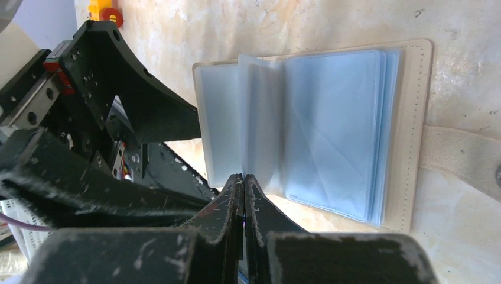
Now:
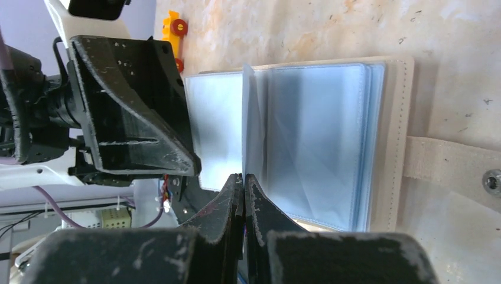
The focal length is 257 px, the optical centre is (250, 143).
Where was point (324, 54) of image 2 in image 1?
[314, 21]
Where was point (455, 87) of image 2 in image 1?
[481, 78]
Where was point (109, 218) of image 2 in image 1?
hidden
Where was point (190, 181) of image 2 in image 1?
[152, 157]
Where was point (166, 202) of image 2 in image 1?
[126, 177]
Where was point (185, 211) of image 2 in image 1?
[151, 188]
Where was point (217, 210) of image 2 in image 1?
on the gripper
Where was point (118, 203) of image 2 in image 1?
hidden
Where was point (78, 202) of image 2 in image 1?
hidden
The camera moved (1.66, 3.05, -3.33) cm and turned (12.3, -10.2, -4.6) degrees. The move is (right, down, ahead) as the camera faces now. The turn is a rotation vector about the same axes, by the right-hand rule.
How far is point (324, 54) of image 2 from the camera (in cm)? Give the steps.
Same point in image 1: (314, 21)
Lens distortion: small
Corrected for the turn = (314, 21) rotated by (-12.3, 10.2, 4.6) degrees = (366, 85)
Parallax in x = 366 - 324 = 42 px
Pixels from centre = 366 - 250 = 116 px
Depth = (focal length * move right - pixels from centre * move ahead) / parallax = (257 * 1.66 - 116 * (-3.33)) / 42 = (426.62 - (-386.28)) / 42 = 812.9 / 42 = 19.4 cm
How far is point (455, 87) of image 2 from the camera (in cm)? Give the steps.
Same point in image 1: (481, 78)
Lens distortion: small
Corrected for the turn = (481, 78) rotated by (-12.3, 10.2, 4.6) degrees = (576, 151)
Parallax in x = 576 - 455 = 121 px
Pixels from centre = 576 - 250 = 326 px
Depth = (focal length * move right - pixels from centre * move ahead) / parallax = (257 * 1.66 - 326 * (-3.33)) / 121 = (426.62 - (-1085.58)) / 121 = 1512.2 / 121 = 12.5 cm
